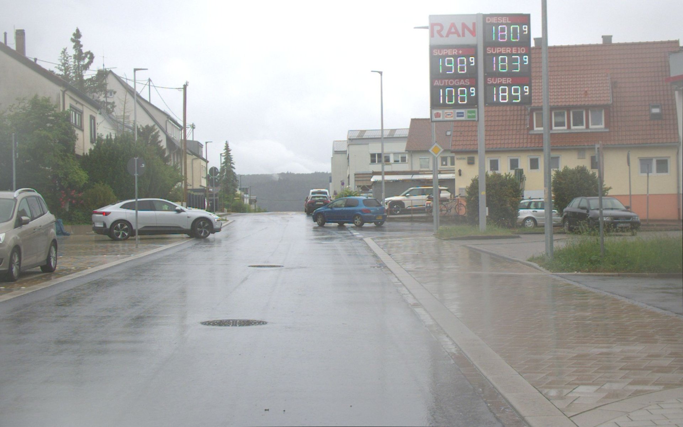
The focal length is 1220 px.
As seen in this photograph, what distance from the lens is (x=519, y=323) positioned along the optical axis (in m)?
14.6

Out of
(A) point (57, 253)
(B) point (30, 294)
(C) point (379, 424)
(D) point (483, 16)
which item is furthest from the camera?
(D) point (483, 16)

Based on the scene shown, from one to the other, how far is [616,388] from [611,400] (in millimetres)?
549

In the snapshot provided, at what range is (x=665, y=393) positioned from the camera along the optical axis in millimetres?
9092

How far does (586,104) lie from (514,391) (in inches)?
2235

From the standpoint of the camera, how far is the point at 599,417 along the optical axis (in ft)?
27.1

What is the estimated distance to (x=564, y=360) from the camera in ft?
36.2

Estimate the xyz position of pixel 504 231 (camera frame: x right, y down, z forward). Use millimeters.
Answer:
(5434, 718, 39961)

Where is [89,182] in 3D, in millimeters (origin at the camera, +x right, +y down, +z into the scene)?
(-11026, -1178, 53819)

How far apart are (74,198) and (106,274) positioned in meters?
32.1

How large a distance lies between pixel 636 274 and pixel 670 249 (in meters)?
1.09

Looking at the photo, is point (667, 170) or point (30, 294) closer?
point (30, 294)

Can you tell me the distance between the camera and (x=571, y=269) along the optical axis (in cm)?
2331

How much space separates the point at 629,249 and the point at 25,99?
136 feet

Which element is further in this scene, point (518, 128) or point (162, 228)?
point (518, 128)

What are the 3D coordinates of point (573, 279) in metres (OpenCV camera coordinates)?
(3.95, 1.18, 20.51)

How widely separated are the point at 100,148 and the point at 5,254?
47441 millimetres

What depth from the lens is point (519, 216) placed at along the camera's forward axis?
4726 cm

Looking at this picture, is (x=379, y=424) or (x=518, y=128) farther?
(x=518, y=128)

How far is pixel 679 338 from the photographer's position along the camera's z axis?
41.0 feet

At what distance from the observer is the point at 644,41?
67643 millimetres

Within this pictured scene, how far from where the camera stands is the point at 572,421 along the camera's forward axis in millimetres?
8310

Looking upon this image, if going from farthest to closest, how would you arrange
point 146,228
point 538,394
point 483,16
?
point 483,16, point 146,228, point 538,394
